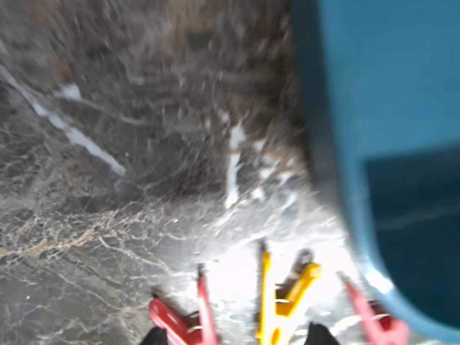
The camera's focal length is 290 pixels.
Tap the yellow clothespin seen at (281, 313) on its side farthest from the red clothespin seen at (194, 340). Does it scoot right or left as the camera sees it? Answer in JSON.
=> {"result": "left"}
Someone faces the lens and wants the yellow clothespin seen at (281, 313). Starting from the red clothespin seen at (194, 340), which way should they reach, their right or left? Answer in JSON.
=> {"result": "left"}
